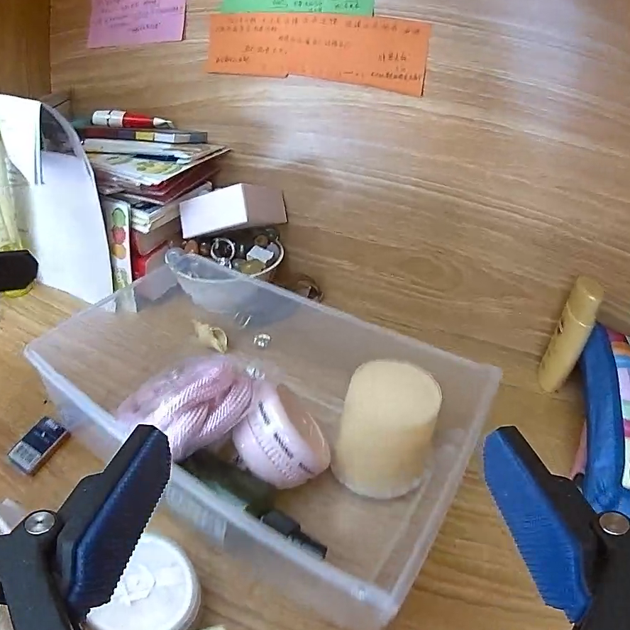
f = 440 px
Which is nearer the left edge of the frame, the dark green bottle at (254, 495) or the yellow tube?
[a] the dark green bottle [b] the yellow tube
[a] the dark green bottle
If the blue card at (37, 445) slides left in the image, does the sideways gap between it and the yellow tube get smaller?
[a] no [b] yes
[a] no
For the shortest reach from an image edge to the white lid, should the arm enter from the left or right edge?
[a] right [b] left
[b] left
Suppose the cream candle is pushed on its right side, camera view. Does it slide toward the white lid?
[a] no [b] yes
[b] yes
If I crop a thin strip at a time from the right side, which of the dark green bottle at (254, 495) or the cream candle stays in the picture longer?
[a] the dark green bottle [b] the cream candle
[a] the dark green bottle
